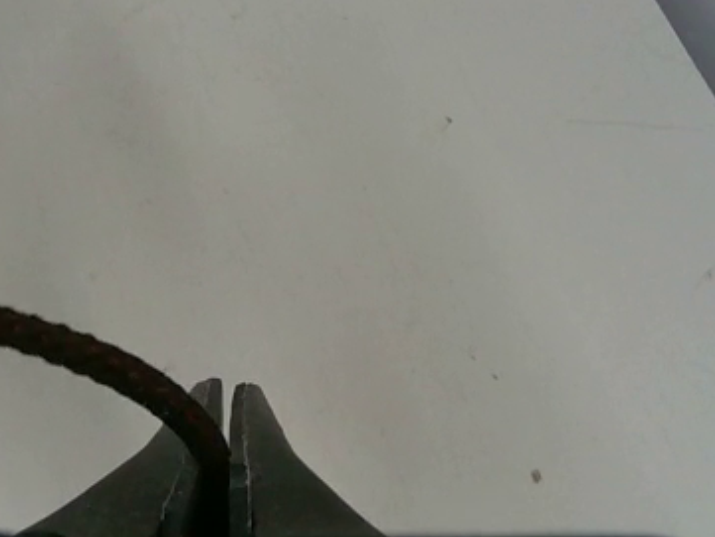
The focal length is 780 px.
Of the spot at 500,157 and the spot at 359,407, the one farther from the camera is the spot at 500,157.
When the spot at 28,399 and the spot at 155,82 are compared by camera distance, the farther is the spot at 155,82.
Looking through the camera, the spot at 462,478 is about 40.6 centimeters away.
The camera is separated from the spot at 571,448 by 42.3 centimeters.
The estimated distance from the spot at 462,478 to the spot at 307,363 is 10.0 centimeters.
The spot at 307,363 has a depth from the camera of 40.8 centimeters.
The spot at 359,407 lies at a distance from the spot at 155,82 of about 21.7 centimeters.
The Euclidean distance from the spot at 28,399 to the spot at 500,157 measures 29.6 centimeters.
